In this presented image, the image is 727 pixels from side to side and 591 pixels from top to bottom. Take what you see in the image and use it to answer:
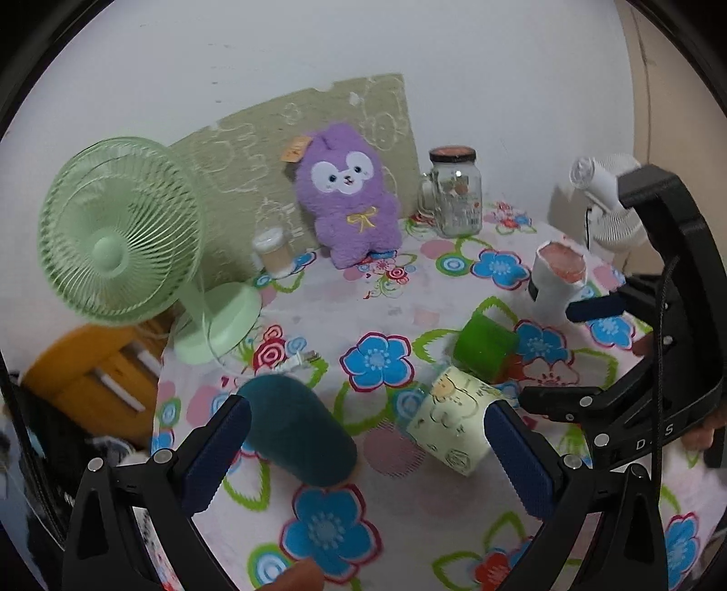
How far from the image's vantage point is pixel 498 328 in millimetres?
227

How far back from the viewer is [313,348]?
32.4 cm

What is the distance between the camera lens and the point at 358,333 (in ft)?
1.069

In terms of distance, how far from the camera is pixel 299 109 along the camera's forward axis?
33.8 cm

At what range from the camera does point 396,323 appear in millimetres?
323

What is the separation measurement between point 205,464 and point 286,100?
1.511 ft

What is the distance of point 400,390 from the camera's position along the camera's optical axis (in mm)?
261

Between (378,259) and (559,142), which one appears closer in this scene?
(378,259)

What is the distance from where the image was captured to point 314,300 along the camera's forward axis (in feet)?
1.278

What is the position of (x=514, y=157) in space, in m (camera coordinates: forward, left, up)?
(0.514, -0.349, 0.379)

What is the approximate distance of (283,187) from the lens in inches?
16.14

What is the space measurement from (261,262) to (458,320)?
1.057ft

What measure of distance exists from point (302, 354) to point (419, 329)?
13.6cm

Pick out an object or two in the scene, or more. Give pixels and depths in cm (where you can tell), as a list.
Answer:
- white fan [609, 200]
- pale yellow printed cup [455, 421]: 16.6 cm
- wooden chair [96, 373]
- dark teal cup [298, 430]: 14.5 cm
- green cup [484, 348]: 22.1 cm

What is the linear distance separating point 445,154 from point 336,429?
36.7cm

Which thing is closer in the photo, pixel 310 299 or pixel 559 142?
pixel 310 299

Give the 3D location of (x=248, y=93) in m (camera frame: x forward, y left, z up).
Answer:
(0.291, 0.177, 0.336)

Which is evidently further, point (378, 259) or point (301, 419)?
point (378, 259)
